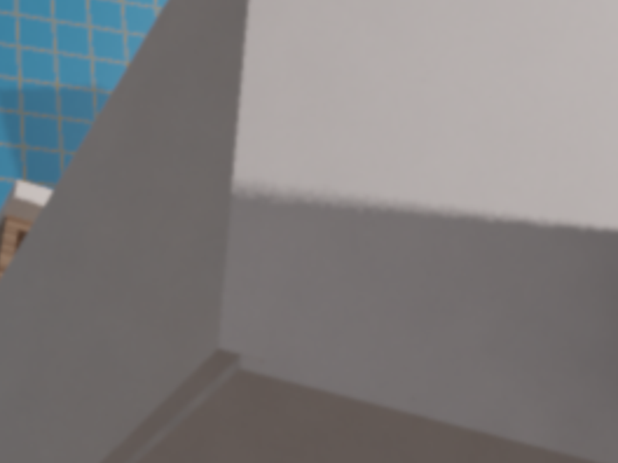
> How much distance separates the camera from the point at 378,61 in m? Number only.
0.386
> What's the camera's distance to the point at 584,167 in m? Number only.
0.403
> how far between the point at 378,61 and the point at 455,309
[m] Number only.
0.076
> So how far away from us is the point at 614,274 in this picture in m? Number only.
0.389
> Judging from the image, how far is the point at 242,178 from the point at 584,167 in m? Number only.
0.112
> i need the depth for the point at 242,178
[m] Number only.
0.345
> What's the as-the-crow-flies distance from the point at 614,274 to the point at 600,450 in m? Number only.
0.055
